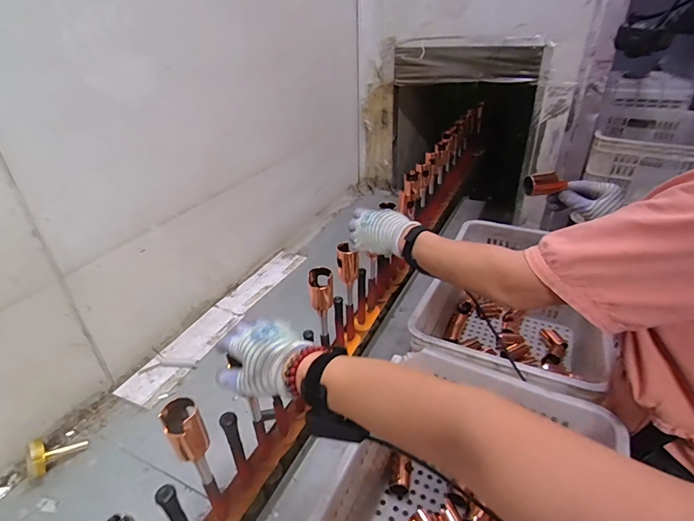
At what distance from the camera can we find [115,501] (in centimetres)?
65.0

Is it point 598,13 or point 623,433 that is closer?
point 623,433

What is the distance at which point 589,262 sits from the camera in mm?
465

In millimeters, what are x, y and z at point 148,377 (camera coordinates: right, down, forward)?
(-419, 246, 868)

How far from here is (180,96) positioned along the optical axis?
2.789ft

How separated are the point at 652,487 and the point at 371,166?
163.9 centimetres

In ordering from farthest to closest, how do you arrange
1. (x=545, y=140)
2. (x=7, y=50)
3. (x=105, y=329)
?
(x=545, y=140) > (x=105, y=329) > (x=7, y=50)

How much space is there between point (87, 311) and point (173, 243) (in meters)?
0.22

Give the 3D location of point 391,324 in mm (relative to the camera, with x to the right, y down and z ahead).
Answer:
(106, 155, 989)

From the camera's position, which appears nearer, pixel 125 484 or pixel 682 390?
pixel 682 390

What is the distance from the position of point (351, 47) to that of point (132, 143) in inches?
40.14

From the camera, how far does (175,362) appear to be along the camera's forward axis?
896 millimetres

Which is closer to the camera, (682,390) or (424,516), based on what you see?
(682,390)

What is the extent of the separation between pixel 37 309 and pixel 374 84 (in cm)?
134.2

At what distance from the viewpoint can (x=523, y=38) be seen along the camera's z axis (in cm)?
140.0

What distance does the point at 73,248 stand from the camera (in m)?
0.71

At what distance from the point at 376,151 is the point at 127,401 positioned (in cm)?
131.3

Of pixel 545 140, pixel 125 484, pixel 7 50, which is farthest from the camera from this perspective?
pixel 545 140

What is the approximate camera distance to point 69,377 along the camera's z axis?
758 millimetres

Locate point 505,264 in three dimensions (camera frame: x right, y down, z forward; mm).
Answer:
(212, 5, 547)

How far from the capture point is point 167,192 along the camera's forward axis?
858 millimetres

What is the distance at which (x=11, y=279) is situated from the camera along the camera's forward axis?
24.79 inches

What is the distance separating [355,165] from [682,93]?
52.86 inches
